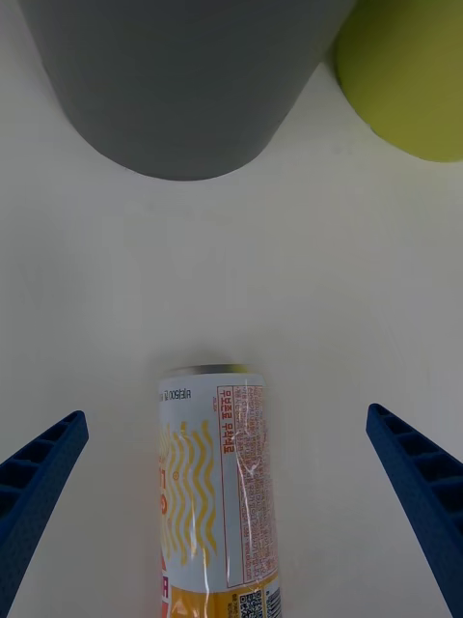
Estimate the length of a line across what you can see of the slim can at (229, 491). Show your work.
Actual span ≈ 4.9 cm
Opposite edges: (160, 493), (271, 490)
Span in the image = √((271 − 160)² + (493 − 490)²) = 111 px
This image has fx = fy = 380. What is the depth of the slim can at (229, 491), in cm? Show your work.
Depth = focal length × actual span ÷ span in the image = 380 × 4.9 ÷ 111 = 16.8 cm
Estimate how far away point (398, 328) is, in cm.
25.0
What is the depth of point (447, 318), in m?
0.260
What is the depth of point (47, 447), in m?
0.114
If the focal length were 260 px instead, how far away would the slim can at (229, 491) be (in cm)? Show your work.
Depth = focal length × actual span ÷ span in the image = 260 × 4.9 ÷ 111 = 11.5 cm
